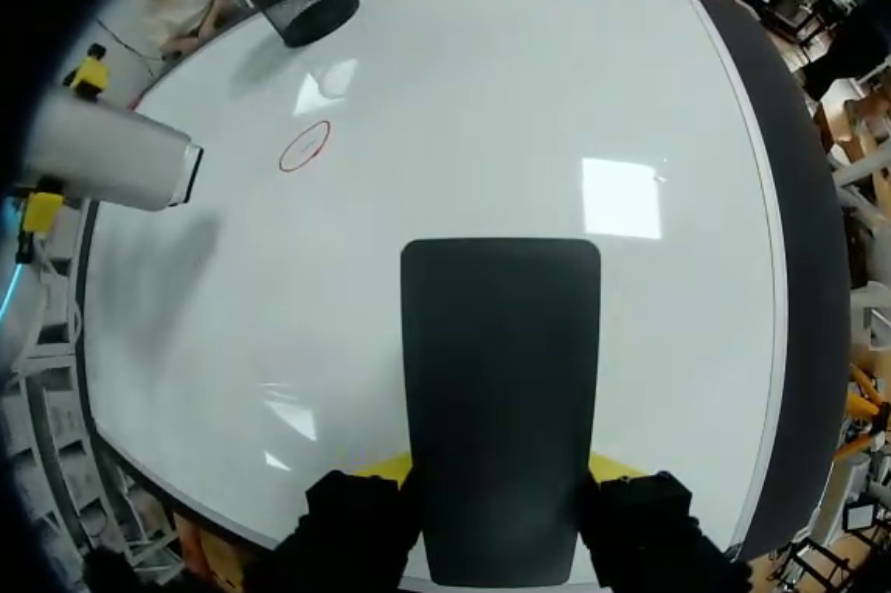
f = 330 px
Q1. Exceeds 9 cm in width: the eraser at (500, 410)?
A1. No.

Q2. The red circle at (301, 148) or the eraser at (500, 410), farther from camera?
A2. red circle

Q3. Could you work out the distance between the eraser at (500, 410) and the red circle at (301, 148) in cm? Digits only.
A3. 22

